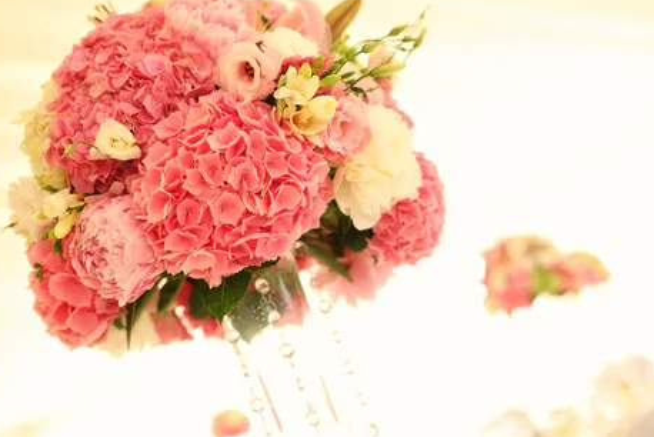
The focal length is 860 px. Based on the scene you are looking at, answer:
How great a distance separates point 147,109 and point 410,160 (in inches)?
12.9

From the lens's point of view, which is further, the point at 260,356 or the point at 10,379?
the point at 10,379

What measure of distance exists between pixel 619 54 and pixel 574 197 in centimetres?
227

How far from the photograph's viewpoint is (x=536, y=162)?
7395 mm

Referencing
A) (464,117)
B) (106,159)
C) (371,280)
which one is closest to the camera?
(106,159)

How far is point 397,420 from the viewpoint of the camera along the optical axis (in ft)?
25.9

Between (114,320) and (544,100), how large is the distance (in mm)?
5299

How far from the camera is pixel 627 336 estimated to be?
640 cm

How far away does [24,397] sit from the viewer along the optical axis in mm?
7843

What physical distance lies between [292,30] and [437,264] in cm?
740

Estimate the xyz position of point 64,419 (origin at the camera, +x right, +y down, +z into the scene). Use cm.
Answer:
(-272, 209, 907)

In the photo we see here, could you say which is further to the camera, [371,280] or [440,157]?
[440,157]

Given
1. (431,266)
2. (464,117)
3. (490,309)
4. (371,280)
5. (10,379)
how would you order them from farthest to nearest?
1. (431,266)
2. (10,379)
3. (464,117)
4. (490,309)
5. (371,280)

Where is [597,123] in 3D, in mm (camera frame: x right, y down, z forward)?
(2188, -768, 6897)

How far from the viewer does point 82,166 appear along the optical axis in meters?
1.02

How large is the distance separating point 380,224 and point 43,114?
1.49 feet

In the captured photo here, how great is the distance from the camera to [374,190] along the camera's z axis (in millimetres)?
1045

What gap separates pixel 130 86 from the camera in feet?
3.36

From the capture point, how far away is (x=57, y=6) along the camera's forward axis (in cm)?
320

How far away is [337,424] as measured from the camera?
3.44 feet

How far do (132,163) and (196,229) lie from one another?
0.15 metres

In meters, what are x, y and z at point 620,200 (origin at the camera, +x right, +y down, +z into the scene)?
(2.53, -0.15, 7.35)
